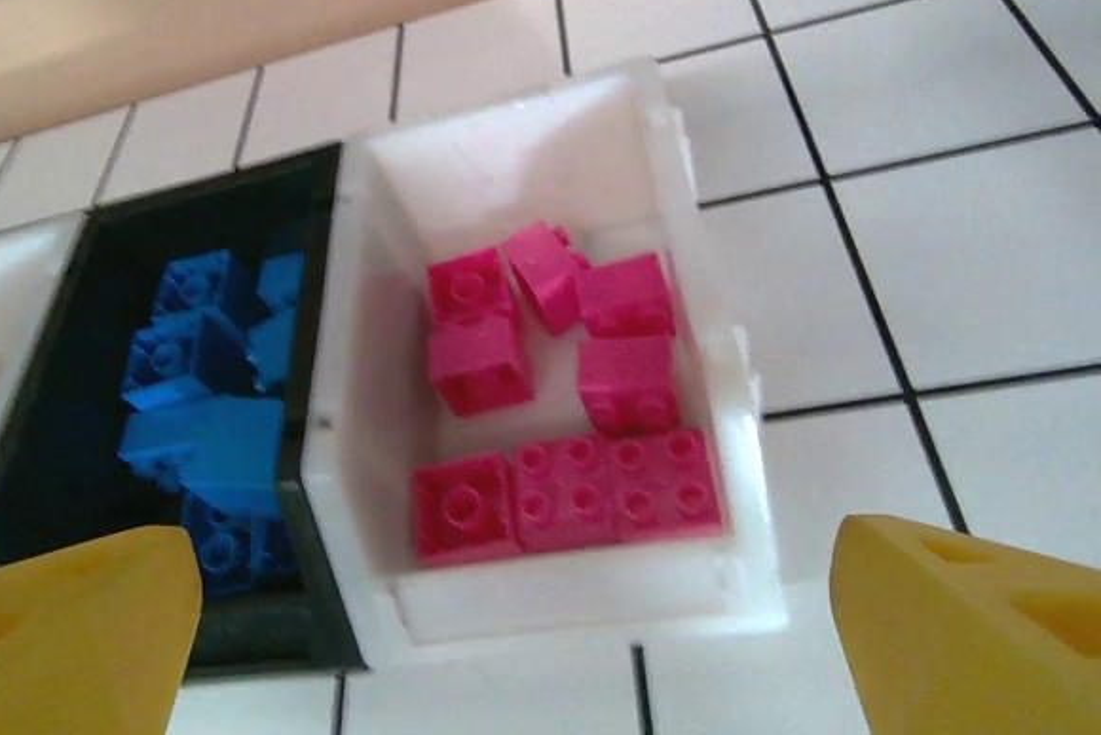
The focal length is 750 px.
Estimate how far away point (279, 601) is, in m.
0.23
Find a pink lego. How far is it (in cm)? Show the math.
Location: (621, 297)
Edge pixels: (616, 262), (632, 334)
Apparent span = √((632 − 616)² + (334 − 262)²) = 74 px
True span ≈ 2.7 cm
Distance = focal length × true span / apparent span = 750 × 2.7 / 74 = 27.4 cm
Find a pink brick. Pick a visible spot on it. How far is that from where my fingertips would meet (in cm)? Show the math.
Where the fingertips would meet: pixel (509, 564), depth ≈ 9.3 cm
Pink brick: pixel (627, 375), depth ≈ 24.9 cm
Forward = object depth − fingertip depth = 24.9 − 9.3 = 15.6 cm
Right of the fingertips ≈ 4.2 cm
Down from the fingertips ≈ -0.5 cm
Straight-line distance = √(forward² + right² + down²) = √(15.6² + 4.2² + (-0.5)²) = 16.2 cm
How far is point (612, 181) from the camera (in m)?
0.29
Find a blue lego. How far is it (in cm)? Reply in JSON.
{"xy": [186, 356], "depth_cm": 30.1}
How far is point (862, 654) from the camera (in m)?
0.09
